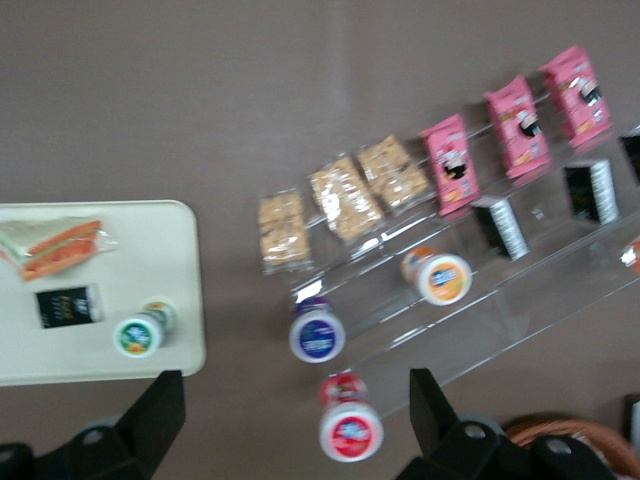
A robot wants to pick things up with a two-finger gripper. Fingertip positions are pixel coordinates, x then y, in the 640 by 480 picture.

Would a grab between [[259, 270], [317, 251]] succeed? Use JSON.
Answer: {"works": true}

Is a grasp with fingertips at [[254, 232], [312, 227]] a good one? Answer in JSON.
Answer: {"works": true}

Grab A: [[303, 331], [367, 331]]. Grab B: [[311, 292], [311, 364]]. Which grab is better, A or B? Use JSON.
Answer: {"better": "B", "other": "finger_hits_object"}

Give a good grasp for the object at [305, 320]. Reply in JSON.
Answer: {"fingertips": [[281, 334], [350, 323]]}

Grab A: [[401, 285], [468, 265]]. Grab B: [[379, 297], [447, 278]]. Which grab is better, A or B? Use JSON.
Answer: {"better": "A", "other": "finger_hits_object"}

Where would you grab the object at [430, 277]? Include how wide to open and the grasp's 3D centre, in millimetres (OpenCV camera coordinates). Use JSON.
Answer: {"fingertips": [[418, 302], [453, 246]], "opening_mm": 77, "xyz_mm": [130, 40, 449]}

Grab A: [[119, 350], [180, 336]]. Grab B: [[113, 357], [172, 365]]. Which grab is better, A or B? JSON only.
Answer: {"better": "A", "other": "misses"}

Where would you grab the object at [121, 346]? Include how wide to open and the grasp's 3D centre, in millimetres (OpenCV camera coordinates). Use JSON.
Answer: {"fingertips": [[123, 310], [165, 350]], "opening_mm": 77, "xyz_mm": [-242, 122, 517]}

